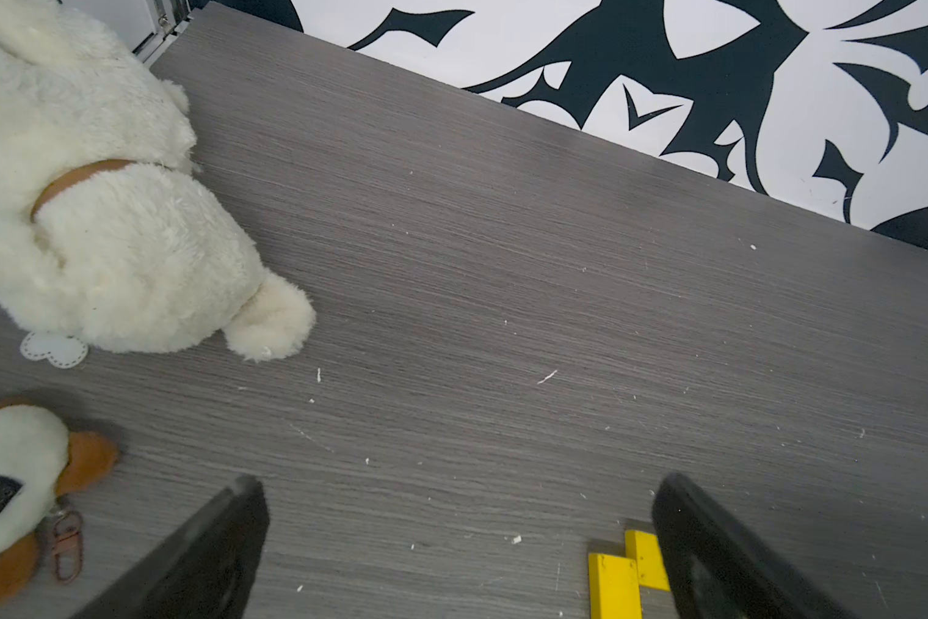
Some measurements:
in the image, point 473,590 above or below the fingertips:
Below
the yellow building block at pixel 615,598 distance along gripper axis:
85 mm
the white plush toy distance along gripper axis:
132 mm
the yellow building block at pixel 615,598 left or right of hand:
Right
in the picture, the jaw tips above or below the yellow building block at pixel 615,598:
Above
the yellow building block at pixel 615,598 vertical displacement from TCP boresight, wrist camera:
Down by 212 mm
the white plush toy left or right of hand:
Left
